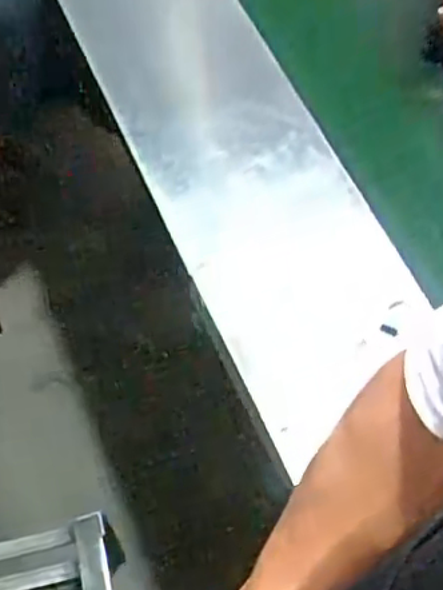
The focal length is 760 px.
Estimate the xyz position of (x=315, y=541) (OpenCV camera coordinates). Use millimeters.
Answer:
(62, 162, 487)

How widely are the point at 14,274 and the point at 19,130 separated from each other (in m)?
0.322

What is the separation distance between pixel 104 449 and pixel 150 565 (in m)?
0.212

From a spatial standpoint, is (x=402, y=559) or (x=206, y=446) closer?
(x=402, y=559)

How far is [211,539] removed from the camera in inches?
50.20

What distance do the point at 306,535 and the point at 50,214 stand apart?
1008 millimetres

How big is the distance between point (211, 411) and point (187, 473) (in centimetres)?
11.3

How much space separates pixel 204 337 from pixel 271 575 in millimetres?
773

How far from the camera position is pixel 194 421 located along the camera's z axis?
127.6 centimetres

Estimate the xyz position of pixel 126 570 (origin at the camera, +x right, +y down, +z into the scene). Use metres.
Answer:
(-0.159, 0.458, 1.236)

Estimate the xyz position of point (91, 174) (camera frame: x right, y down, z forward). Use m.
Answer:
(-0.225, -0.207, 1.365)

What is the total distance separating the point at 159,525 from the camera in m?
1.264

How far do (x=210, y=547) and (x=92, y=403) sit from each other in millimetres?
322

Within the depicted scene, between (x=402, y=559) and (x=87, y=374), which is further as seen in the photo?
(x=87, y=374)

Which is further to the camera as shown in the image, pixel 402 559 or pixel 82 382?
pixel 82 382

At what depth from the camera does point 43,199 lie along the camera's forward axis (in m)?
1.359

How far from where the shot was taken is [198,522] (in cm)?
127.7

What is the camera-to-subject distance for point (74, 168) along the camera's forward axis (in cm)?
134.1

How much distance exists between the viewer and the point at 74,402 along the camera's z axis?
126.7 centimetres

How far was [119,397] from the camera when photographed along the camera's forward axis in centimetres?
123.6

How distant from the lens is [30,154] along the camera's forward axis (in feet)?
4.250
